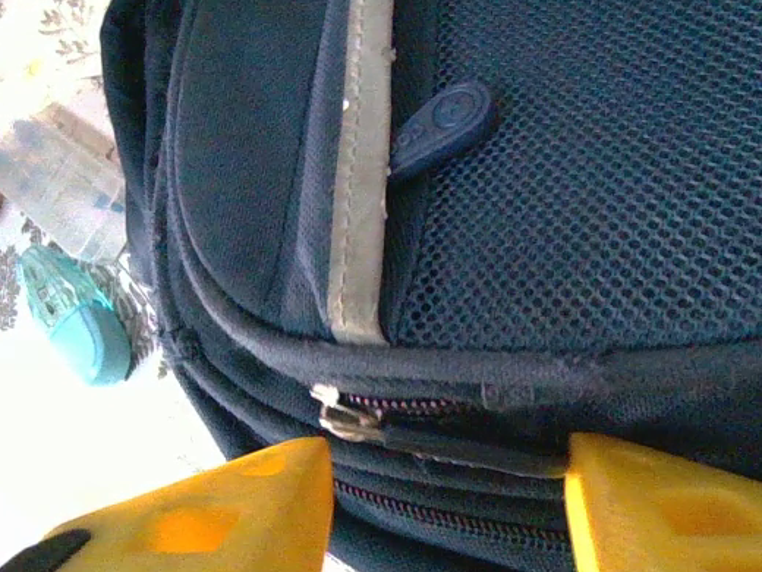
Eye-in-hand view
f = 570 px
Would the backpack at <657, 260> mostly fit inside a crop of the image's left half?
No
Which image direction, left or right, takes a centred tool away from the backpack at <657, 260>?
Left
